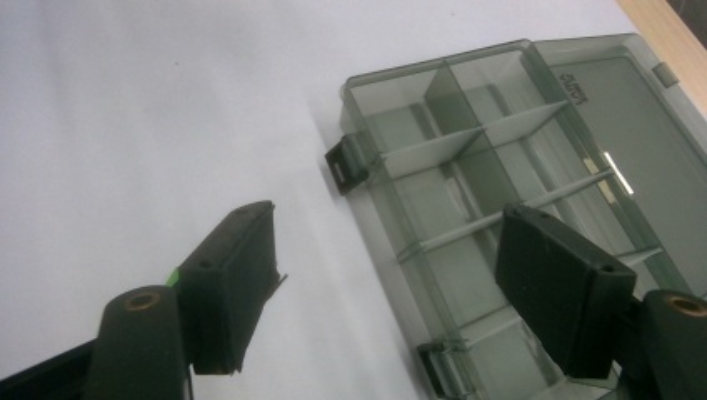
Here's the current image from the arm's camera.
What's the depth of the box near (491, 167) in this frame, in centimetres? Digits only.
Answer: 20.2
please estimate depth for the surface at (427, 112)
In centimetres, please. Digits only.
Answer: 24.4
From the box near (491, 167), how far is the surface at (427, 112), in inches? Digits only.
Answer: 2.5
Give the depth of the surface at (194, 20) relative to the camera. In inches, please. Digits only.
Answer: 9.5
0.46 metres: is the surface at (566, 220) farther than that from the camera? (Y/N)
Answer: N.
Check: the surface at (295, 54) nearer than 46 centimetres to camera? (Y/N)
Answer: Y.
